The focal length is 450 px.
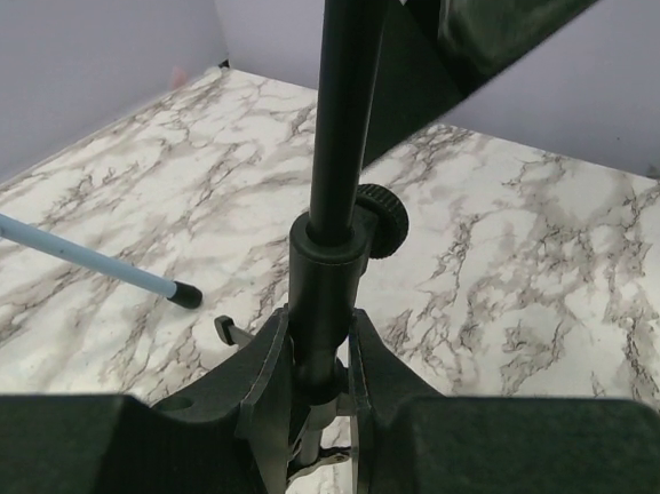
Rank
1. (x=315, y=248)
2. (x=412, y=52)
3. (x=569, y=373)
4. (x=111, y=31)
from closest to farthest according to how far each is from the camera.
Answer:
1. (x=315, y=248)
2. (x=412, y=52)
3. (x=569, y=373)
4. (x=111, y=31)

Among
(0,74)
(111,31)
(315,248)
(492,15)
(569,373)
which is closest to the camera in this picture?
(492,15)

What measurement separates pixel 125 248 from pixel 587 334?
16.74 inches

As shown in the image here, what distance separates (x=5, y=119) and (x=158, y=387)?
0.416 metres

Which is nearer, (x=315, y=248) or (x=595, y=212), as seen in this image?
(x=315, y=248)

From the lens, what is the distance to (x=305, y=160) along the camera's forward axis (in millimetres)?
542

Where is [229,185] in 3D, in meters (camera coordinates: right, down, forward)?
(-0.114, -0.069, 0.514)

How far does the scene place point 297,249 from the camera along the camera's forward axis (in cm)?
10.4

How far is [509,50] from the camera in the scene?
84 mm

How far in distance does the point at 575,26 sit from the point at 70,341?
585 mm

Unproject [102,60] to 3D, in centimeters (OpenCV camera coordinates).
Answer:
(-30.5, -25.1, 61.4)

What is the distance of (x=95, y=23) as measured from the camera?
0.588 meters

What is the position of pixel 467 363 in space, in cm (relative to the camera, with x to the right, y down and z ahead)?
(10.4, 8.8, 33.2)

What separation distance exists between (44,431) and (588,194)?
0.527 meters

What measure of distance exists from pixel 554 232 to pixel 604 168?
0.138 meters

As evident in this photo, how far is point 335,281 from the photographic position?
4.20 inches

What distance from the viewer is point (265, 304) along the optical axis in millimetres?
386

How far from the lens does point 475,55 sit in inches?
3.33

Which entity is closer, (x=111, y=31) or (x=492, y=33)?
(x=492, y=33)

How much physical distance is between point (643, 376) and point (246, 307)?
0.311m

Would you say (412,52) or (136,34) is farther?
(136,34)

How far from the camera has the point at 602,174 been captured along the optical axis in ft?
1.601

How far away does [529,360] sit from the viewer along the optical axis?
33.0 centimetres
